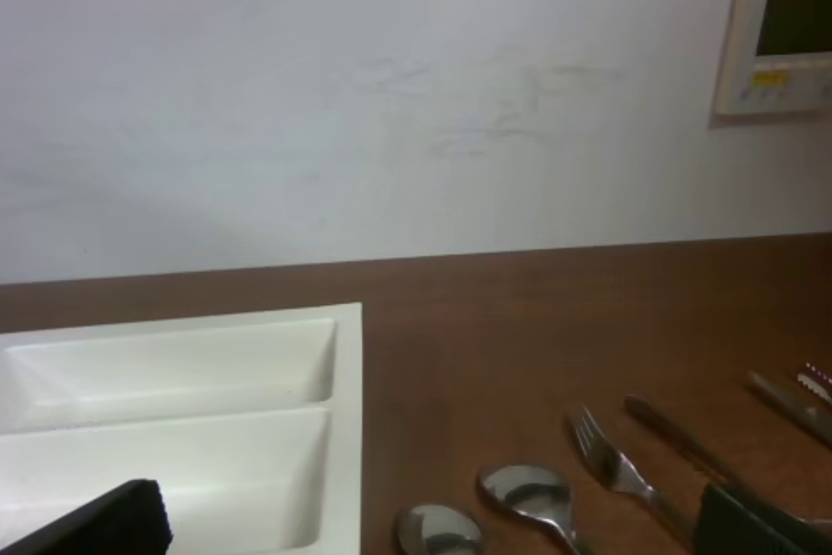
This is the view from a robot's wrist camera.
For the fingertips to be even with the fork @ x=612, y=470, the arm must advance 186 millimeters.
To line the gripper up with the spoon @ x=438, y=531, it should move 7 millimeters to the right and 163 millimeters down.
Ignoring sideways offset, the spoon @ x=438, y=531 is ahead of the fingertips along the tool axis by 148 millimeters.
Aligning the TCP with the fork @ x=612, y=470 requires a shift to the right.
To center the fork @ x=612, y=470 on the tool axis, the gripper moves 110 millimeters to the right and 153 millimeters down.
